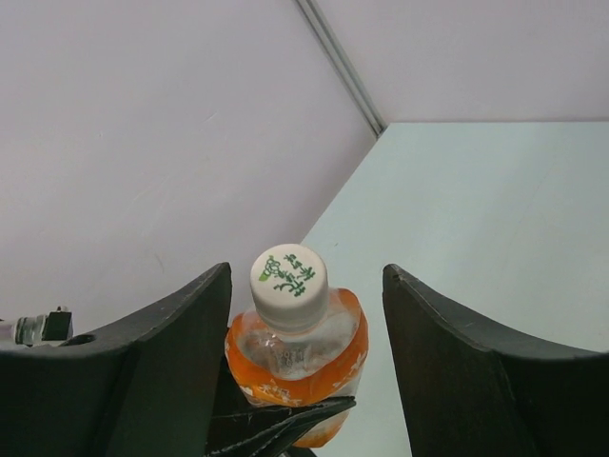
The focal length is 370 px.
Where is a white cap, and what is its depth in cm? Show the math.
Location: (288, 276)
Edge pixels: (284, 245), (295, 332)
Apparent size = √((295 - 284)² + (332 - 245)²) = 88 px
Actual size ≈ 3.6 cm
Distance from the camera = focal length × actual size / apparent size = 370 × 3.6 / 88 = 15.1 cm
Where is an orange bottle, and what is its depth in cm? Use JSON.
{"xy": [297, 349], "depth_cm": 16.3}
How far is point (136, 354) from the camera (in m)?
0.070
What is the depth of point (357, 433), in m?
0.529
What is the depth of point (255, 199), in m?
0.854
